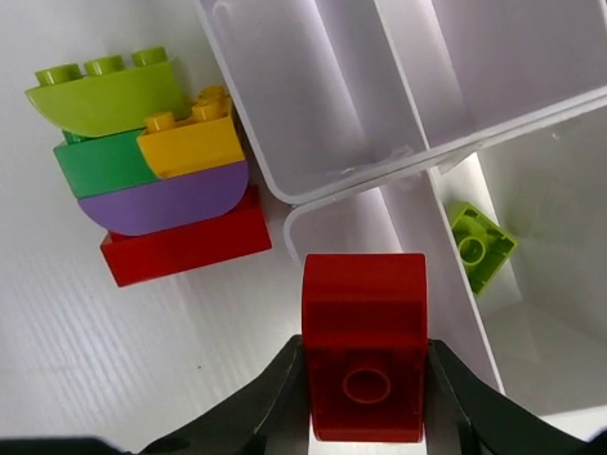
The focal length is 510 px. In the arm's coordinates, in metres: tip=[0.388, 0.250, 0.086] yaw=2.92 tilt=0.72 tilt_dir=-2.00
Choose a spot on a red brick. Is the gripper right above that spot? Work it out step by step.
Red brick: pixel (365, 335)
Spot straight below the gripper: (367, 350)
Gap right in the picture ~ -0.004 m
Gap up in the picture ~ 0.010 m
Picture right, in the arm's axes = (cos(yaw), sin(yaw)) = (cos(2.92), sin(2.92)) = (-0.976, 0.220)
Picture up, in the arm's axes = (-sin(yaw), cos(yaw)) = (-0.220, -0.976)
Move = gap right * picture right + gap up * picture up = -0.004 * (-0.976, 0.220) + 0.010 * (-0.220, -0.976) = (0.002, -0.011) m
New position = tip + move = (0.388, 0.250) + (0.002, -0.011) = (0.390, 0.239) m
Distance to move = sqrt(0.002**2 + (-0.011)**2) = 0.011 m
Lined up (within 0.02 m)? 0.011 < 0.02, so yes
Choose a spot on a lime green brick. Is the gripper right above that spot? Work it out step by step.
Lime green brick: pixel (480, 239)
Spot straight below the gripper: (367, 350)
Gap right in the picture ~ 0.066 m
Gap up in the picture ~ 0.025 m
Picture right, in the arm's axes = (cos(yaw), sin(yaw)) = (cos(2.92), sin(2.92)) = (-0.976, 0.220)
Picture up, in the arm's axes = (-sin(yaw), cos(yaw)) = (-0.220, -0.976)
Move = gap right * picture right + gap up * picture up = 0.066 * (-0.976, 0.220) + 0.025 * (-0.220, -0.976) = (-0.070, -0.010) m
New position = tip + move = (0.388, 0.250) + (-0.070, -0.010) = (0.318, 0.240) m
Distance to move = sqrt((-0.070)**2 + (-0.010)**2) = 0.071 m
Lined up (within 0.02 m)? 0.071 >= 0.02, so no
